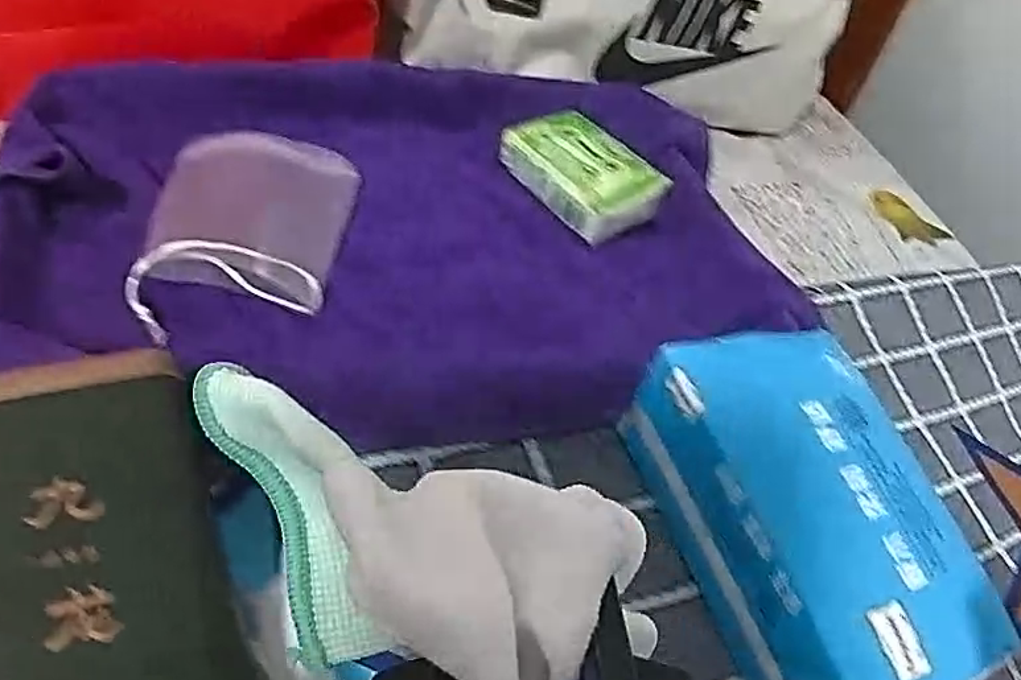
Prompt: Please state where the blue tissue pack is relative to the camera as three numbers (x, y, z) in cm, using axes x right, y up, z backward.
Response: (9.5, -4.6, -24.8)

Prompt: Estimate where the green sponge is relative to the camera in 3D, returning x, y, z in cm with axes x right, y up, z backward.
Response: (3.1, 10.8, -38.8)

